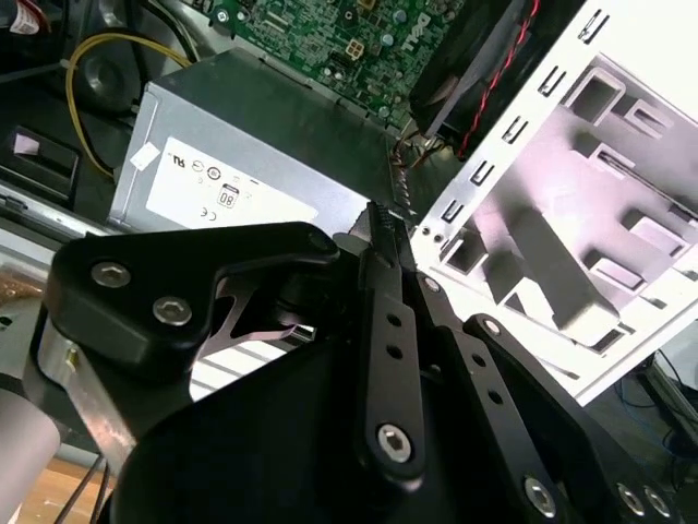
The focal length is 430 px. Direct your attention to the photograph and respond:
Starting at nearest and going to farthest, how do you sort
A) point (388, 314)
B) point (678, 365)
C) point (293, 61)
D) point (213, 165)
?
point (388, 314), point (213, 165), point (293, 61), point (678, 365)

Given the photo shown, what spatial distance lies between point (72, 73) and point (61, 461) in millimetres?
792

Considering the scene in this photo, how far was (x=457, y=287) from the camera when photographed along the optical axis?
429 millimetres

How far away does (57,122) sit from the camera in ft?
0.978

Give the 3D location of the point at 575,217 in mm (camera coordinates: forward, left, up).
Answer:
(377, -200, 37)

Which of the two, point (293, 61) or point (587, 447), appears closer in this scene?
point (587, 447)

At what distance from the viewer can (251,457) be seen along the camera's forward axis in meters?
0.060

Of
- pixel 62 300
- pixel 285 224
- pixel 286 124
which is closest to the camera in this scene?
pixel 62 300

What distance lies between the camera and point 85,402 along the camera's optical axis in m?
0.073

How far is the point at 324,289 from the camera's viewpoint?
111mm

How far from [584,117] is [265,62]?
0.236 metres

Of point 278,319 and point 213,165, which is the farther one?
point 213,165

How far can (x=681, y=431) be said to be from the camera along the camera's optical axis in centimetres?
109.0

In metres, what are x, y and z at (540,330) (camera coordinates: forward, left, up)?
(0.454, -0.204, -0.075)

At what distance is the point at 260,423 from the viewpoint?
0.066 meters

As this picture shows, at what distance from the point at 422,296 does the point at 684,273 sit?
1.399 ft

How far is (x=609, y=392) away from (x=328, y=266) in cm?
184.7

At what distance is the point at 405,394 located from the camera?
0.073 meters

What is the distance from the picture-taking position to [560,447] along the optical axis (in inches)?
3.53

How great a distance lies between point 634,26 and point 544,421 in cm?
33.1

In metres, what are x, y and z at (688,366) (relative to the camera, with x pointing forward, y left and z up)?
(1.414, -1.129, -0.353)

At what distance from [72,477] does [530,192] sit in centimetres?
94.2

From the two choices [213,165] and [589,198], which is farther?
[589,198]
